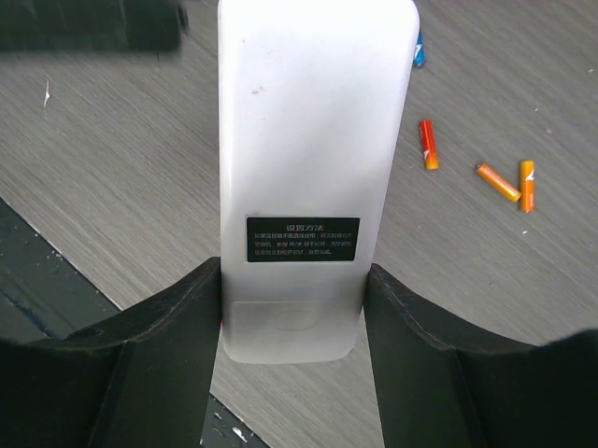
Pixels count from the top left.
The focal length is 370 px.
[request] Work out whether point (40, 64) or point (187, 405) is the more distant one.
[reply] Point (40, 64)
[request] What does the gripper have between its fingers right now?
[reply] It is holding a long white plastic object with rounded corners, which looks like a remote control.
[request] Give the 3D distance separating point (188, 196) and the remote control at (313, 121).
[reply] 247 millimetres
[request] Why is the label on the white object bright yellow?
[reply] The label on the white object is actually black, with light-coloured writing on it.
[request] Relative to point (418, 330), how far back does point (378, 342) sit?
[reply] 36 millimetres
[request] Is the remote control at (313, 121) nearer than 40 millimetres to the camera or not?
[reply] No
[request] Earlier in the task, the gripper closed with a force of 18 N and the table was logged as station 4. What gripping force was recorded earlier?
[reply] The gripping force recorded earlier was 18 N.
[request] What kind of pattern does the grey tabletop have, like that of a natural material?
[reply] Woodgrain
